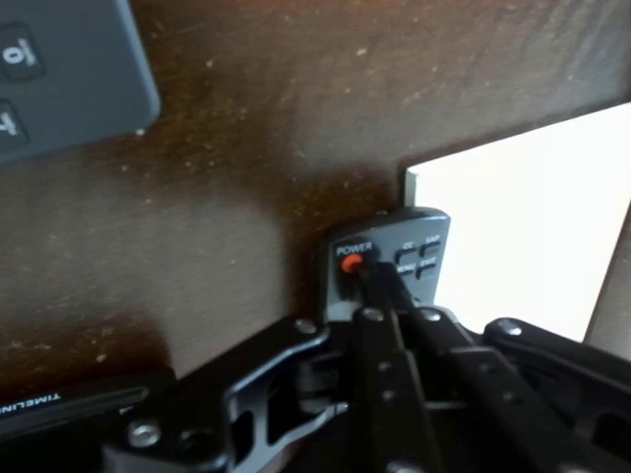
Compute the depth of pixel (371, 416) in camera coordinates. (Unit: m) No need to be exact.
0.08 metres from the camera.
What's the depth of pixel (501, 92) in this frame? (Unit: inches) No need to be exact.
Maybe 7 inches.
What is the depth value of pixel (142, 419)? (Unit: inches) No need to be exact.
It's about 3 inches away.
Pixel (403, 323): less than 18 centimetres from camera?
yes
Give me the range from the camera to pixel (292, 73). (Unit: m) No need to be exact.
0.15 metres.
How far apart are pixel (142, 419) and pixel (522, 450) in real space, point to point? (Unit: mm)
I'd say 64 millimetres.
